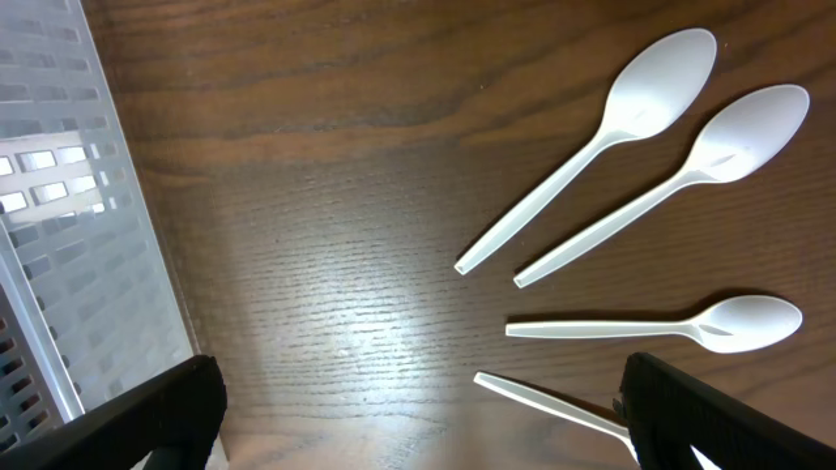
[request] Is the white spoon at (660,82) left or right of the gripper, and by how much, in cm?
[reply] right 11.7 cm
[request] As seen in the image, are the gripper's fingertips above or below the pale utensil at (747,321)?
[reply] below
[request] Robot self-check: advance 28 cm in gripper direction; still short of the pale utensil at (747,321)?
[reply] no
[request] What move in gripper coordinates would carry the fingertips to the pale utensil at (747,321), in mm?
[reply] right 189 mm, then down 74 mm, then forward 126 mm
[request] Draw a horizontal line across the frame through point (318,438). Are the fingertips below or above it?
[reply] above
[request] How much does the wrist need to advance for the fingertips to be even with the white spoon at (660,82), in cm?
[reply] 14.3 cm
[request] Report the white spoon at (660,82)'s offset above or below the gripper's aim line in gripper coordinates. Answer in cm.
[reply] up 5.3 cm
